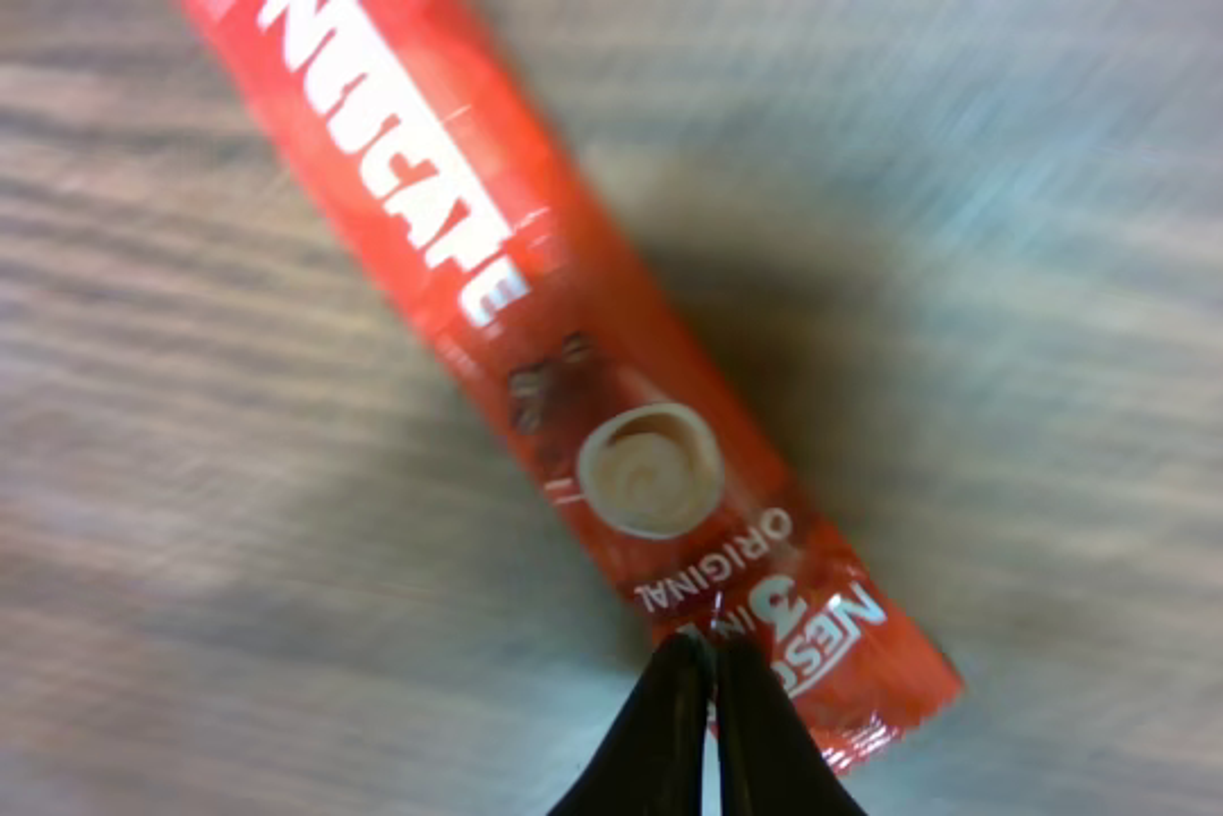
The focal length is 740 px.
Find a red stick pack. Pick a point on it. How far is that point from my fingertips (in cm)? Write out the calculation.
Where the fingertips would meet: at (716, 675), depth ≈ 9.5 cm
Red stick pack: at (386, 98), depth ≈ 9.7 cm
Forward = object depth - fingertip depth = 9.7 - 9.5 = 0.2 cm
Right of the fingertips ≈ -4.4 cm
Down from the fingertips ≈ -7.6 cm
Total distance = √(forward² + right² + down²) = √(0.2² + (-4.4)² + (-7.6)²) = 8.8 cm
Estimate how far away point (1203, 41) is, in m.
0.090
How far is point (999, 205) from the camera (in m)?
0.095
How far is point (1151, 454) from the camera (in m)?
0.096
